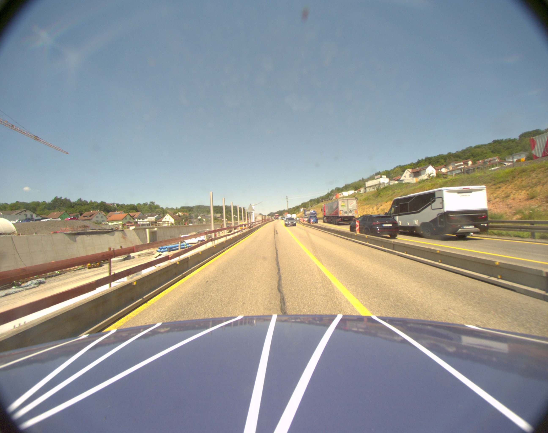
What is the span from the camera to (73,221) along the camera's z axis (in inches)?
2226

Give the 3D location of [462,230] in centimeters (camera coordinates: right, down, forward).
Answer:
(876, 55, 898)

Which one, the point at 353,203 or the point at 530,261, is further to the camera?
the point at 353,203

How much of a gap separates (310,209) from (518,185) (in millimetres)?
46162

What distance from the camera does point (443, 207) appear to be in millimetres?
9674

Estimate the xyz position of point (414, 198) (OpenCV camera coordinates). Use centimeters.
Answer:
(837, -119, 1157)

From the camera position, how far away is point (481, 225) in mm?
8833

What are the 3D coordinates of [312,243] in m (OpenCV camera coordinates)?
(2.26, 1.49, 11.52)

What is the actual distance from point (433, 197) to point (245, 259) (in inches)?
405

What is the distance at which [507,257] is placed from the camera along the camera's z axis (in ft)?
21.8

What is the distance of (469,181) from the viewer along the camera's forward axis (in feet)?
70.2

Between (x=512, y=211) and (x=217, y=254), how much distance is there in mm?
20305

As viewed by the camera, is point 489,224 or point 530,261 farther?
point 489,224

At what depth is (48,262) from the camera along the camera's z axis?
22.8m

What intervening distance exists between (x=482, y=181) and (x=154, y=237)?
54895 mm

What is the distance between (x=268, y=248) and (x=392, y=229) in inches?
258

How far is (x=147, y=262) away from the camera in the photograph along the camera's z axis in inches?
783

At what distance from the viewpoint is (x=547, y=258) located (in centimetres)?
632

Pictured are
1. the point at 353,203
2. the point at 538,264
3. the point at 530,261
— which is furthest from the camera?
the point at 353,203

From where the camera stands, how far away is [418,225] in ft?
37.7

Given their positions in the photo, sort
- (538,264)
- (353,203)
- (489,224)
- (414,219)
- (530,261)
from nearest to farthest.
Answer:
1. (538,264)
2. (530,261)
3. (489,224)
4. (414,219)
5. (353,203)

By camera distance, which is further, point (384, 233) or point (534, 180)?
point (534, 180)

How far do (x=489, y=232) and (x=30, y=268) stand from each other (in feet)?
128
